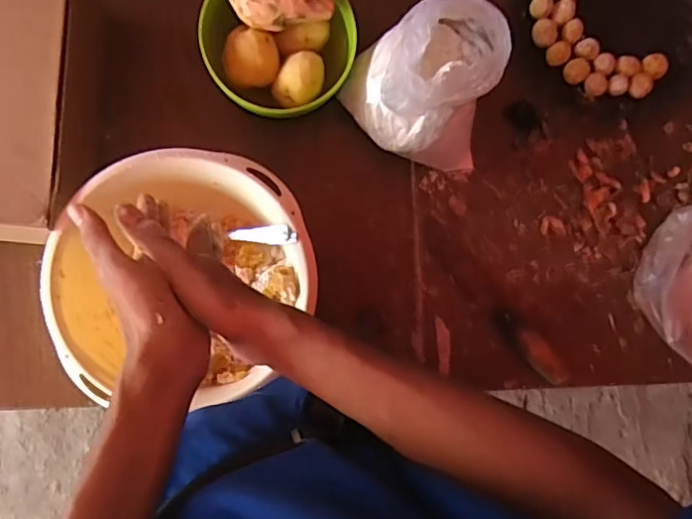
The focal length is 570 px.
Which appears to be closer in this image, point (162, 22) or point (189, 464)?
point (189, 464)

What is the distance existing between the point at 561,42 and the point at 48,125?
549mm

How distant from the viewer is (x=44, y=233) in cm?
52.3

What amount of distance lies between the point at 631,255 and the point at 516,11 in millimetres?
312

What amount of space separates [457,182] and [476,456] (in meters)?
0.410

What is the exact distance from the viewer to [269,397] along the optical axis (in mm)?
444

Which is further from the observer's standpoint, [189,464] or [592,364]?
[592,364]

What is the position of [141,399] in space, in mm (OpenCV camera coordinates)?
(-124, 85, 330)

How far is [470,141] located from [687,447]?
1251mm

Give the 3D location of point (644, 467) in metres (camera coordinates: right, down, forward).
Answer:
(0.762, 0.535, 1.397)

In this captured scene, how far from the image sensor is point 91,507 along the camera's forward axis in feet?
0.994

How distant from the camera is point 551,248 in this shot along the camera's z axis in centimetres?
67.6

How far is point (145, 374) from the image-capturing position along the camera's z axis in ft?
1.101

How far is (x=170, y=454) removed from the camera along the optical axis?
0.344 m

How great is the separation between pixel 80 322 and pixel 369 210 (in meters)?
0.337

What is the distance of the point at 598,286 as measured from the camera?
671mm

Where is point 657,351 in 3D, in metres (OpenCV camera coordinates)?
(0.369, 0.112, 0.669)

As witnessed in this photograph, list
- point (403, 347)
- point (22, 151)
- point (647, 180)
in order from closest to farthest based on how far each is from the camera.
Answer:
point (22, 151), point (403, 347), point (647, 180)

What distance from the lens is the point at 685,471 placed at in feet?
4.653

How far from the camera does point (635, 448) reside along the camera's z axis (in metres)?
1.407

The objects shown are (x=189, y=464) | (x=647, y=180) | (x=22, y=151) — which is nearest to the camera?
(x=189, y=464)

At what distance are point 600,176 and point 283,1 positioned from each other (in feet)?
1.313
